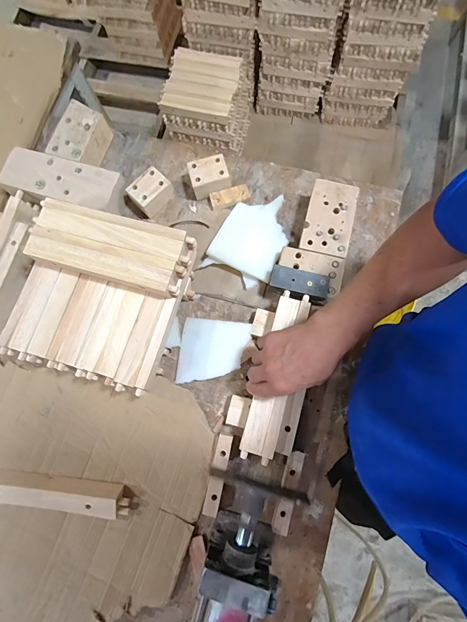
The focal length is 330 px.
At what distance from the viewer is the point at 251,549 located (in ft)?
1.633

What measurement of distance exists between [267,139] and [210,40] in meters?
0.423

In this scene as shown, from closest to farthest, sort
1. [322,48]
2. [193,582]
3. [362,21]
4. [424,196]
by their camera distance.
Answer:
[193,582] < [362,21] < [322,48] < [424,196]

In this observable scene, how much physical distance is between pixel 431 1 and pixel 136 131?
47.27 inches

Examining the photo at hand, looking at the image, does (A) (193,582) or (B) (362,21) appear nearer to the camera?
(A) (193,582)

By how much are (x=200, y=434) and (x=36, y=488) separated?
0.276m

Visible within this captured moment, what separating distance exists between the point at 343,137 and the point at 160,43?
0.995 meters

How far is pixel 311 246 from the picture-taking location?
564mm

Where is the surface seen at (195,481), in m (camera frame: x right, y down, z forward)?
(-0.065, 0.288, 0.556)

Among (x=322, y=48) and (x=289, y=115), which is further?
(x=289, y=115)

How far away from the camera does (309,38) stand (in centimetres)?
118.9

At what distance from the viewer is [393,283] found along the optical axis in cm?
37.5

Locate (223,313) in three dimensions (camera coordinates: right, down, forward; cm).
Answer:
(-1.9, 0.5, 61.3)

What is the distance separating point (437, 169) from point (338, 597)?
5.848 feet

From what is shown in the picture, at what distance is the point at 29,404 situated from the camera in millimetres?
594

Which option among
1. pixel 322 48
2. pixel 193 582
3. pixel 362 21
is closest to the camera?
pixel 193 582

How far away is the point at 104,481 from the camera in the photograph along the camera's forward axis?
21.87 inches

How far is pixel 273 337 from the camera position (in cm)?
45.2

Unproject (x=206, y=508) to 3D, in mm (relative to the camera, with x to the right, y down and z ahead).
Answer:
(-43, 313, 521)

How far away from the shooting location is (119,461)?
0.565m

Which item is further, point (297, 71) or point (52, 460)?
point (297, 71)

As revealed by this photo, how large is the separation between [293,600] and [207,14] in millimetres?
1713

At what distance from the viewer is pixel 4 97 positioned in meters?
0.755
